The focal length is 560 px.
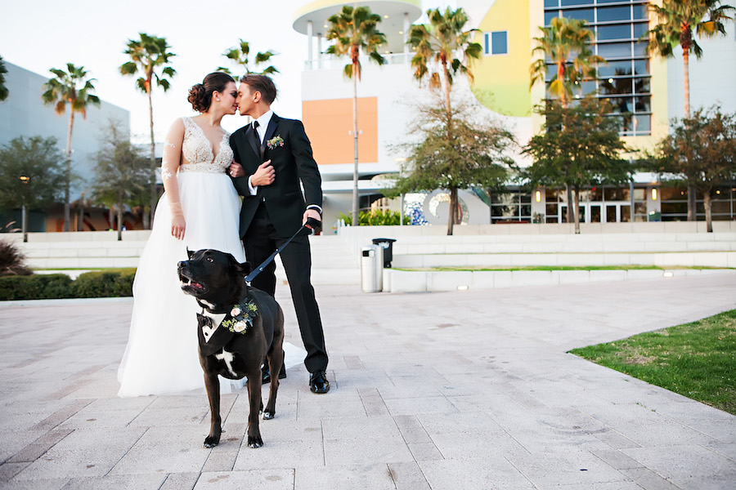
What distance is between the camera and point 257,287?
14.4ft

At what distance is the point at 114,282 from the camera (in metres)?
13.8

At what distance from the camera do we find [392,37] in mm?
47125

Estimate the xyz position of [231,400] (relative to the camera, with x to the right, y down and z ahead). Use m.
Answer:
(-0.98, 1.11, 4.01)

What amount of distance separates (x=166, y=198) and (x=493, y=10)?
4355 centimetres

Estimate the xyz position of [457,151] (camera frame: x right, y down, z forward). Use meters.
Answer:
(4.28, -4.48, 26.81)

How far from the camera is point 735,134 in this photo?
2750 centimetres

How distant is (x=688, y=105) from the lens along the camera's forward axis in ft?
99.0

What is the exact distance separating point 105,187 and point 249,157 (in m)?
33.2

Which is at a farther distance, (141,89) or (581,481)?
(141,89)

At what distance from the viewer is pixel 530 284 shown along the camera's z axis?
50.7ft

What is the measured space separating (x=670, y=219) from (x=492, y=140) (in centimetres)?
1893

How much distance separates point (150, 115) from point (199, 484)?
36.5 m

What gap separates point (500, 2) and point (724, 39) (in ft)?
53.2

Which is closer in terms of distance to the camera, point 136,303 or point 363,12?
point 136,303

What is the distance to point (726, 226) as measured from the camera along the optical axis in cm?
3081

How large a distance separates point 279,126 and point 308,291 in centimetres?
130

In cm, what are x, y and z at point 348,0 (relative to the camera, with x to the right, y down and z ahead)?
(-144, -1831, 4194)

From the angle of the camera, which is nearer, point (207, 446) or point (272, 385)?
point (207, 446)

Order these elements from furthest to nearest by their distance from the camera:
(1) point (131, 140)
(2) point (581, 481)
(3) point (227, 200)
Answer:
(1) point (131, 140) → (3) point (227, 200) → (2) point (581, 481)

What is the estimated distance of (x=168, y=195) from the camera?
163 inches

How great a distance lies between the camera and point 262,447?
3002mm

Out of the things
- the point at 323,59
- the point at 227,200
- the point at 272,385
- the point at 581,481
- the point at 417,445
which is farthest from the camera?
the point at 323,59
